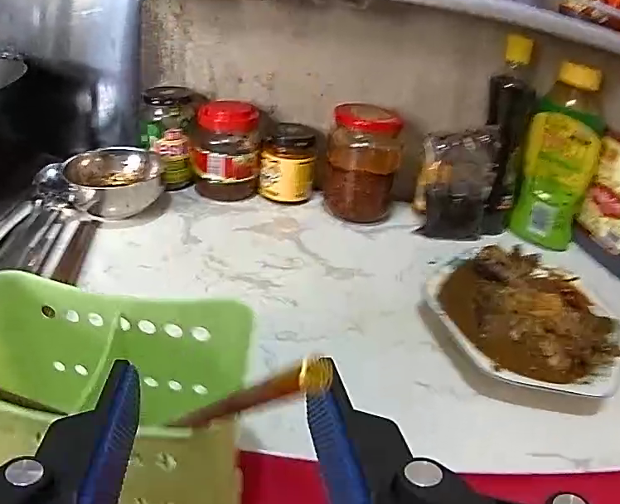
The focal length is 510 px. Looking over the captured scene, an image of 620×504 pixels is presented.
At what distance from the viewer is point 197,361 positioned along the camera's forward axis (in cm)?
25.8

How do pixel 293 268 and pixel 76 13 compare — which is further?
pixel 76 13

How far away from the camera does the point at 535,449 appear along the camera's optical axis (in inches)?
13.77

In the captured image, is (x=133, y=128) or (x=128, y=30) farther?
(x=133, y=128)

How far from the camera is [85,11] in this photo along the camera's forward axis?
57.4 centimetres

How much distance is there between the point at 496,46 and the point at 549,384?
416mm

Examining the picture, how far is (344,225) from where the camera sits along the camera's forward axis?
2.039 ft

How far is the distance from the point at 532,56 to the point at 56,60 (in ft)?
2.070

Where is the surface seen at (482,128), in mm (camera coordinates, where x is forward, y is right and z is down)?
(595, 217, -149)

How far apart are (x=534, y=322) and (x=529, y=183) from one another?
250 mm

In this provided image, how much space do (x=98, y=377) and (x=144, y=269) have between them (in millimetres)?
238

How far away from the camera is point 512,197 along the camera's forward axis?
63.4 centimetres

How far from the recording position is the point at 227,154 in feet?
1.967

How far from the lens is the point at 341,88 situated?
2.053 ft

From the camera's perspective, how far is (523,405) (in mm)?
390

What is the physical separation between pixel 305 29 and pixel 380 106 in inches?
5.31

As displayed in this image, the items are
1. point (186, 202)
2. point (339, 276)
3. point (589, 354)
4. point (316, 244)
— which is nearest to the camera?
point (589, 354)

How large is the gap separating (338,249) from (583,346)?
284 millimetres

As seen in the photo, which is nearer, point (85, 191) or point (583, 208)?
point (85, 191)

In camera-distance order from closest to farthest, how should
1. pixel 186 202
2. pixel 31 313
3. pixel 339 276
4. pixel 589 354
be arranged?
pixel 31 313, pixel 589 354, pixel 339 276, pixel 186 202

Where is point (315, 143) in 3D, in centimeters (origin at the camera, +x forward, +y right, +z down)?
(64.5, 0.9, -13.8)

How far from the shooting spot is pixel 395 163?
594mm

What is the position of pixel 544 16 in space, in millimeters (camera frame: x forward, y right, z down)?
(446, 250, -236)
